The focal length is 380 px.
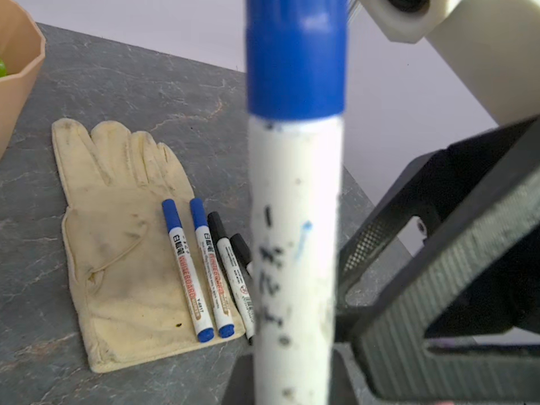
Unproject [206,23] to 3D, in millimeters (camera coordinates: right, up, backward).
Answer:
(-109, 288, -634)

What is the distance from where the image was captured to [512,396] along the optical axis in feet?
0.28

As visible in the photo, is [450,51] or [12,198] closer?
[450,51]

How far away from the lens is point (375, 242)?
137 mm

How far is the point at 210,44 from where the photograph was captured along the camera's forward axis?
667 millimetres

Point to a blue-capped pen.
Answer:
[296, 237]

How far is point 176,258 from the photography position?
36.3 cm

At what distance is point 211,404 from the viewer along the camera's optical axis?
0.31m

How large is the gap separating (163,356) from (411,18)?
282 mm

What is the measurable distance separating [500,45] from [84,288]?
302 mm

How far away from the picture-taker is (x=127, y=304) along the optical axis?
31.8 centimetres

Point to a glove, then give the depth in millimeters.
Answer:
(116, 272), 329 millimeters

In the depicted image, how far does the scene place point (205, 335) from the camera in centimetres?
32.8

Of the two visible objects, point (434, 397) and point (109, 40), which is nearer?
point (434, 397)

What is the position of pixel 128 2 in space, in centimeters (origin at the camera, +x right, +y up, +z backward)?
(-20.7, 27.6, -54.2)

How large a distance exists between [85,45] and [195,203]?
287mm

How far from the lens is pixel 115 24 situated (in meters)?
0.55

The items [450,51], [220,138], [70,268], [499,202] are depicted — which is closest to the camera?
[499,202]

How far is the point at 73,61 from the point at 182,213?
0.812ft
